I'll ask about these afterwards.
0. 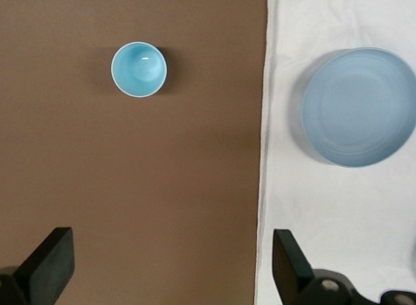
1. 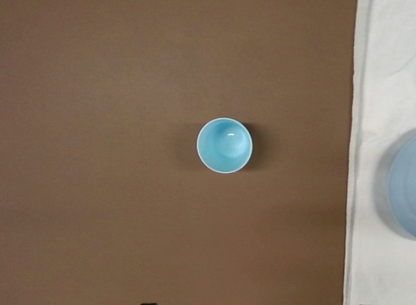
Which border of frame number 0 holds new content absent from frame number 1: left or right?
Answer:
Right.
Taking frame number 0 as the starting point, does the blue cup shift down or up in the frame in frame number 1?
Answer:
Down.
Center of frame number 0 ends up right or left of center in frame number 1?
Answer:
Right.
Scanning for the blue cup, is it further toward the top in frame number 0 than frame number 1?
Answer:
Yes.
